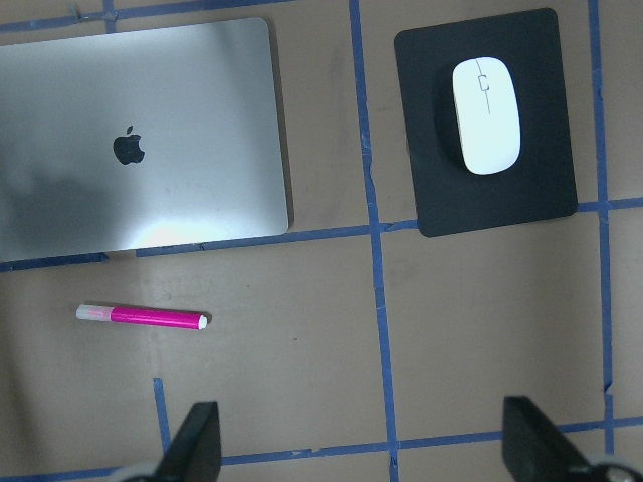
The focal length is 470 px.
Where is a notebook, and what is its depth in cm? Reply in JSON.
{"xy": [152, 201], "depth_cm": 47.3}
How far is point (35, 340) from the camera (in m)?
0.497
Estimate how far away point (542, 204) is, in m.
0.480
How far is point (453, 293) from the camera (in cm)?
49.1
